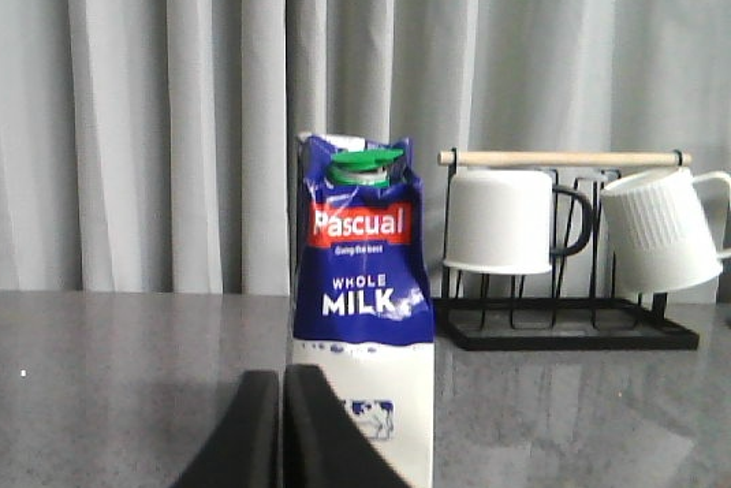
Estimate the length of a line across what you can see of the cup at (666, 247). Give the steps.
Real span ≈ 11.2 cm
Opposite edges: (666, 168), (666, 291)
Span in pixels = 291 − 168 = 123 px
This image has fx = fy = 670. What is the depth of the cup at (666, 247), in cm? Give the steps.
Depth = focal length × real span ÷ span in pixels = 670 × 11.2 ÷ 123 = 61.0 cm
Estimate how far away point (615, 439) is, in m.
0.457
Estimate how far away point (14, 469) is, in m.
0.402
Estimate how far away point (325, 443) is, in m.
0.088
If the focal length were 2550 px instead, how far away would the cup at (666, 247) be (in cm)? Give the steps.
Depth = focal length × real span ÷ span in pixels = 2550 × 11.2 ÷ 123 = 232.2 cm
